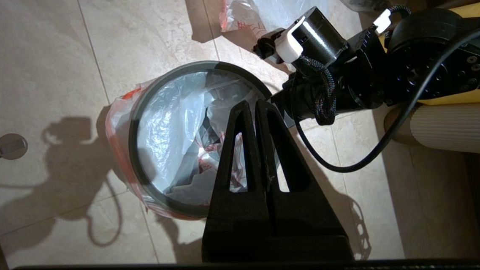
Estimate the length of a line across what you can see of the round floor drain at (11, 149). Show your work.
True size ≈ 5.9 cm
Endpoints: (11, 133), (11, 159)
Size in the image = 159 - 133 = 26 px
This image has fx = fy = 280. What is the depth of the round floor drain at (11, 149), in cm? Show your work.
Depth = focal length * true size / size in the image = 280 * 5.9 / 26 = 63.5 cm
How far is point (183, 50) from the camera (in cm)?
74.2
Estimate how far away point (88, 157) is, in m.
0.671
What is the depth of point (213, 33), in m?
0.767
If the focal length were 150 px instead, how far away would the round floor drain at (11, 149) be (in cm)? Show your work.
Depth = focal length * true size / size in the image = 150 * 5.9 / 26 = 34.0 cm
